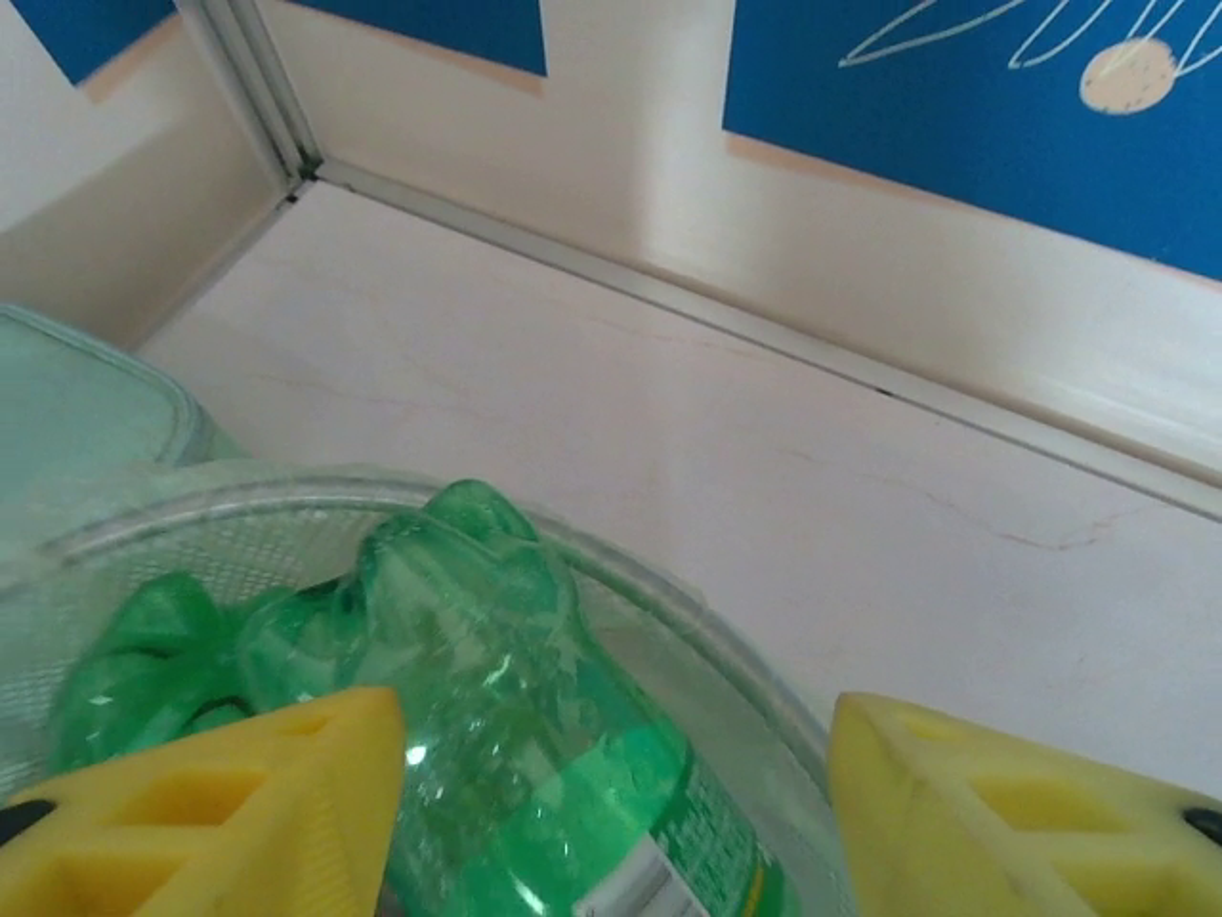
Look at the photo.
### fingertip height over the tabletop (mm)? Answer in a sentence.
I'd estimate 332 mm.

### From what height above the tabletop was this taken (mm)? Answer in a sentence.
The camera is at 430 mm.

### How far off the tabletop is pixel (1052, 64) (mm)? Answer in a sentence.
Its height is 217 mm.

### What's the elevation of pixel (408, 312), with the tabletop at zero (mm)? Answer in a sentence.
Its height is 0 mm.

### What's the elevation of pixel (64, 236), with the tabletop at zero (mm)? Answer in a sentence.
It's 58 mm up.

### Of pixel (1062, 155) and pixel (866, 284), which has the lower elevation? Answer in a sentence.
It's pixel (866, 284).

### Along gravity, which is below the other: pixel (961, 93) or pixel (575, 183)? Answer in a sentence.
Pixel (575, 183) is lower.

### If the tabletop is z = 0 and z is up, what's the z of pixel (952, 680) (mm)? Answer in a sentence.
Its height is 0 mm.

